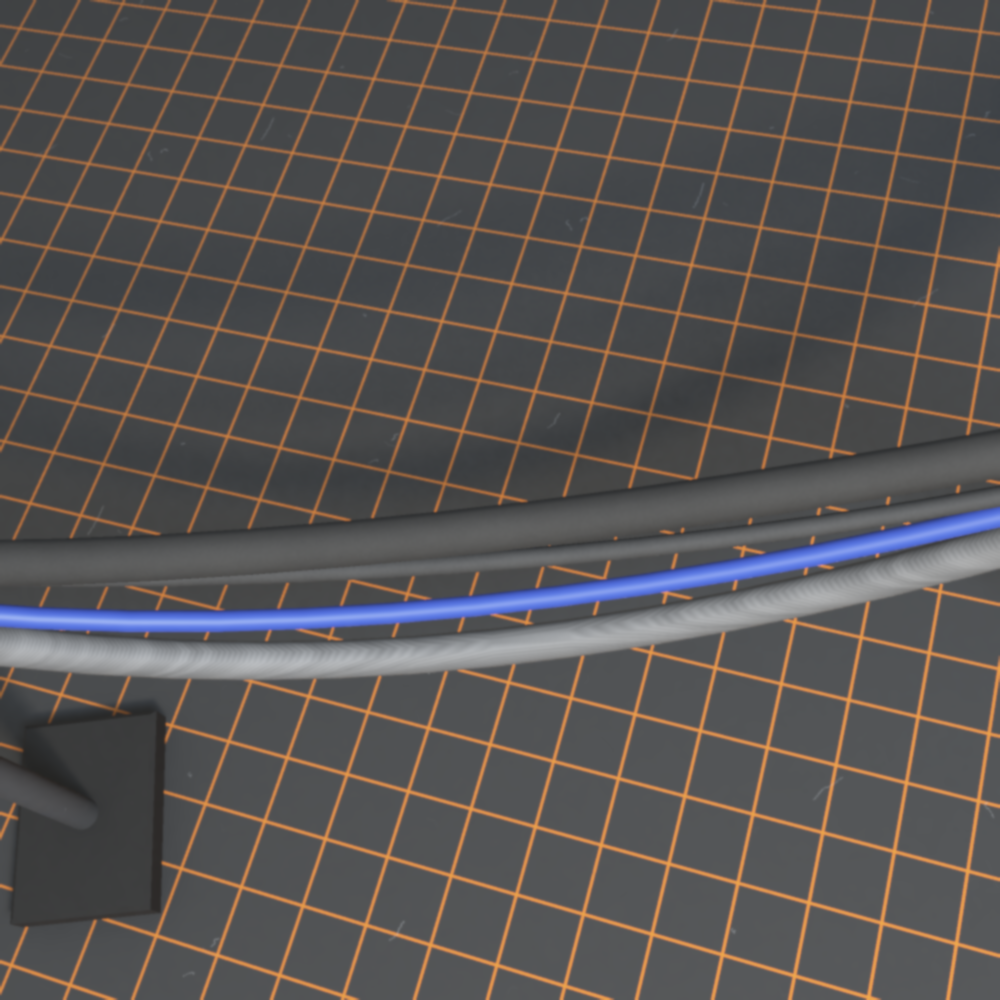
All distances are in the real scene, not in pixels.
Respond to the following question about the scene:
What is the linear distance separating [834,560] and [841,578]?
2.3 centimetres

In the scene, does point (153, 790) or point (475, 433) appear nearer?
point (153, 790)

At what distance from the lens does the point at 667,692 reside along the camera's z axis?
528mm

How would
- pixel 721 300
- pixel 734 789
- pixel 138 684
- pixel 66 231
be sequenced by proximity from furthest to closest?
pixel 66 231
pixel 721 300
pixel 138 684
pixel 734 789

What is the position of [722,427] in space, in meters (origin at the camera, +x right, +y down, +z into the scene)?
(0.098, -0.032, 0.573)

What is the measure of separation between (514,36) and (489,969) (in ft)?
1.51

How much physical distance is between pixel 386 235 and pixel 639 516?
38.5cm

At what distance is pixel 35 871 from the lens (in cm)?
51.7

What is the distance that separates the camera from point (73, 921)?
1.700 feet

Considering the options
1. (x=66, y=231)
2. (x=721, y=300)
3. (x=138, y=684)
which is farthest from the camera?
(x=66, y=231)

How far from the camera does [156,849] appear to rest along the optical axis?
1.708ft

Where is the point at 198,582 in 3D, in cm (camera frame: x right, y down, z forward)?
(-7.1, 1.9, 30.6)

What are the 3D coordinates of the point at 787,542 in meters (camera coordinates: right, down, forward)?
(0.121, 0.018, 0.547)

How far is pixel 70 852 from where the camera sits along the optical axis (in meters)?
0.52

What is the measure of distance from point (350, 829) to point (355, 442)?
0.571 feet

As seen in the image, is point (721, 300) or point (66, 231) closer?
point (721, 300)

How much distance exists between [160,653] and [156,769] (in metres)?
0.20

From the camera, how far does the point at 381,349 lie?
0.61 metres

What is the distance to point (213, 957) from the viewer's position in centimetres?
50.9

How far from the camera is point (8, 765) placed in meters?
0.46

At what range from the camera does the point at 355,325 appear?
62.0 centimetres

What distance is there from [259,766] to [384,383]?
18.3 cm
